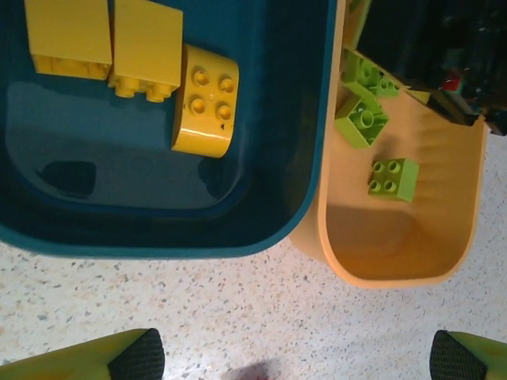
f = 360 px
Q: Work out how the tool tip must move in its own frame to touch the yellow lego at <207, 93>. Answer in a sentence.
A: Travel 5.3 centimetres to the left, 4.4 centimetres up and 14.7 centimetres forward.
Q: Measure the sideways offset of the green lego at <394, 178> from the jaws. Tell me briefly.
A: Close to 7.8 centimetres to the right.
Q: fingertips—the orange-yellow container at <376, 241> distance? Tell me briefly.
A: 23.4 centimetres.
Q: gripper axis vs the yellow brick at <69, 45>: inside 5 centimetres? Reply YES or NO.
A: NO.
Q: how far forward along the tool axis is the yellow brick at <69, 45> relative to the finger tips
Tell me briefly.
A: 10.6 centimetres in the pointing direction.
